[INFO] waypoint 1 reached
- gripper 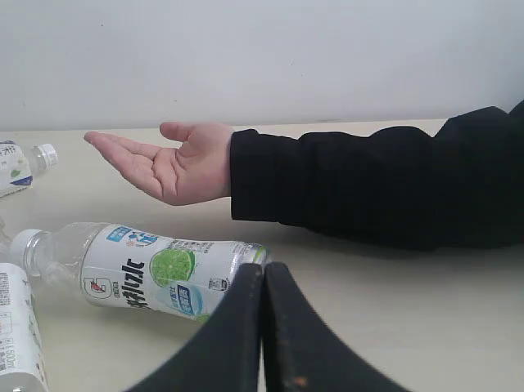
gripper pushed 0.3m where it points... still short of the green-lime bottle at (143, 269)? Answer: no
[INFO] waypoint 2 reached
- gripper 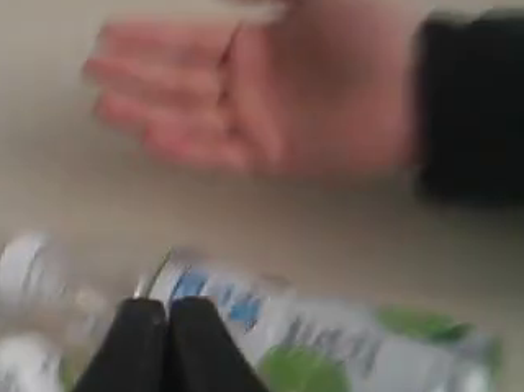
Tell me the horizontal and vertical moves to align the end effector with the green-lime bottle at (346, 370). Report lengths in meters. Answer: 0.075m to the right, 0.133m down
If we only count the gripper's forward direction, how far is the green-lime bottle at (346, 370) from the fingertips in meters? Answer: 0.175m
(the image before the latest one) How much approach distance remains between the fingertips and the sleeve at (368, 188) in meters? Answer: 0.218m
